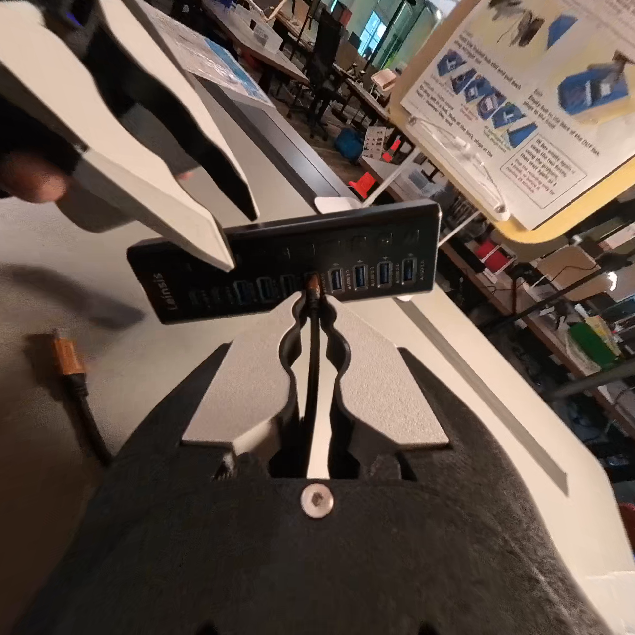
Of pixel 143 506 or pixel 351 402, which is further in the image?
pixel 351 402

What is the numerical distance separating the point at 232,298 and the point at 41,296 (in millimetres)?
113

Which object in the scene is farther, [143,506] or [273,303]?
[273,303]

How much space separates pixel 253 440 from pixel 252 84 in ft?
2.57

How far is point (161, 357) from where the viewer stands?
6.87 inches

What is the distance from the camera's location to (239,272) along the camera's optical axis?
0.15 m

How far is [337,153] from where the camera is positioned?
392.1 centimetres

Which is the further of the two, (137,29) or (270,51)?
(270,51)

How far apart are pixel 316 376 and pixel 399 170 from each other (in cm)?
46.7

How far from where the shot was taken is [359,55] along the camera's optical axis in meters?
4.04

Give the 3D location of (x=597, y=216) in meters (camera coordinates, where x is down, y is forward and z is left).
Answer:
(-0.487, 1.289, -1.355)

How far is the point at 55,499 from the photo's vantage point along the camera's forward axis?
11.7cm

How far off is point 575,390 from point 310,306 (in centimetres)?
62.1

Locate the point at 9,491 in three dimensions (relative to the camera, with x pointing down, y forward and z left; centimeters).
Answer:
(7.3, 11.2, 12.9)

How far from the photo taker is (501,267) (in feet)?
5.26

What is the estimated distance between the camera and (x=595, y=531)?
13.65 inches

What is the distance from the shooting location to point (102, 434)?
0.452ft

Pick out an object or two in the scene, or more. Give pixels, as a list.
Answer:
- USB cable [313, 343]
